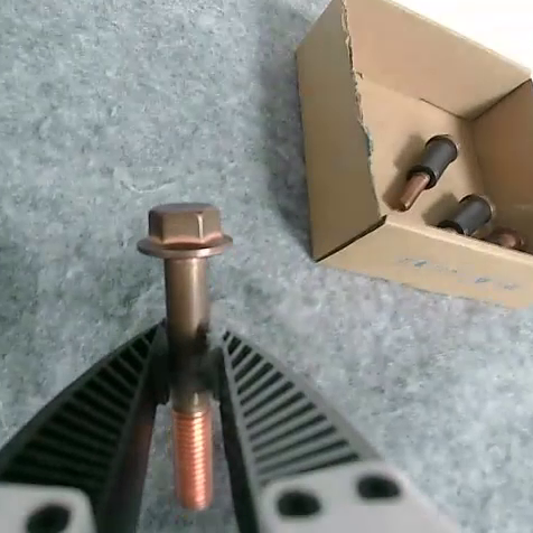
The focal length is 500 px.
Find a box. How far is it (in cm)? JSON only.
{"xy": [340, 164], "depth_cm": 24.4}
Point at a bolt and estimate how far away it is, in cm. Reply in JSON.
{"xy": [185, 287], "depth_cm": 10.9}
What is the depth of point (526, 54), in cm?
42.4
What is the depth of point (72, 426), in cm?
9.4
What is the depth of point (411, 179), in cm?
29.9
